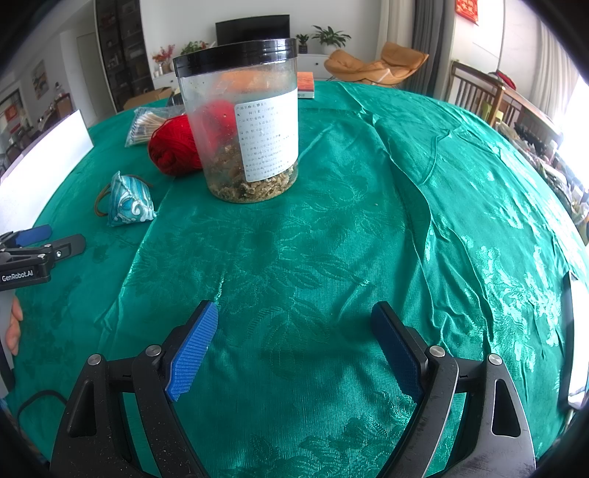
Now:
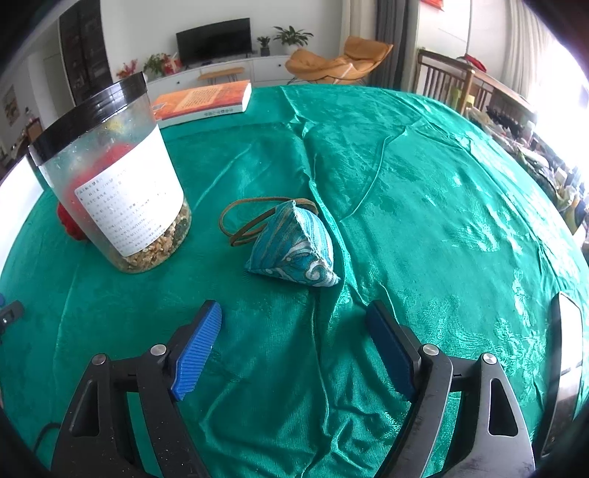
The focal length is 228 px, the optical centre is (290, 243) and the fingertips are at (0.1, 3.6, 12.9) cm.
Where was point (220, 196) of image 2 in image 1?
[320, 156]
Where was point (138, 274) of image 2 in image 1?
[250, 204]
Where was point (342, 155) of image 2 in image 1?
[408, 143]
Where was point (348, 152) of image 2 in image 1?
[411, 141]
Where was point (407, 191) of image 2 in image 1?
[457, 176]
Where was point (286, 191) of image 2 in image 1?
[373, 161]
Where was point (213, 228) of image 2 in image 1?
[320, 176]
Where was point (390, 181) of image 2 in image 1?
[444, 167]
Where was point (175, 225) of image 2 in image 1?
[293, 166]
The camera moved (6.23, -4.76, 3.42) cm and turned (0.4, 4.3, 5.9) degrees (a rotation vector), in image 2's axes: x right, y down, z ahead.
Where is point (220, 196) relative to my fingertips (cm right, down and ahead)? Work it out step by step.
Match in image 1: (320, 156)
Lens distortion: small
Without the rotation = (320, 156) rotated by (-0.4, -4.3, -5.9) degrees = (294, 157)
Shift in x = 294 − 220 = 74 px
Pixels from centre = 294 − 290 = 4 px
Depth = (focal length × move right − pixels from centre × move ahead) / shift = (228 × 6.23 − 4 × 3.42) / 74 = (1420.44 − 13.68) / 74 = 1406.76 / 74 = 19.0 cm
Right of the camera ≈ -6.2 cm
Down from the camera ≈ -4.1 cm
Offset = (right, down, depth) − fingertips = (-6.2, -4.1, 19.0) − (0.1, 3.6, 12.9) = (-6.3, -7.7, 6.1) cm
Is that point where the fingertips would close? no
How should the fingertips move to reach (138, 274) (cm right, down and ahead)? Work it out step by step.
Match in image 1: (250, 204)
Lens distortion: too large to triangulate
Depth ≈ 13.6 cm
Right of the camera ≈ -10.9 cm
Down from the camera ≈ 2.3 cm
Offset = (right, down, depth) − fingertips = (-10.9, 2.3, 13.6) − (0.1, 3.6, 12.9) = (-11.0, -1.3, 0.7) cm
Is that point where the fingertips would close? no
